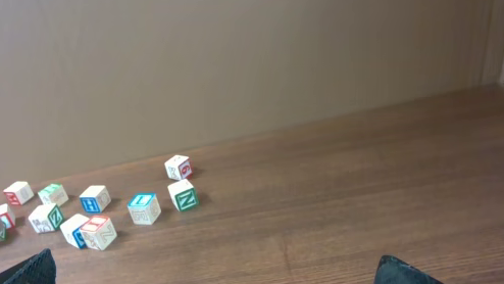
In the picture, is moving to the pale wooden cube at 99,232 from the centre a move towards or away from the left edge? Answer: Towards
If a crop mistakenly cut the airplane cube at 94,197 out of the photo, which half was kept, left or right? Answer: Right
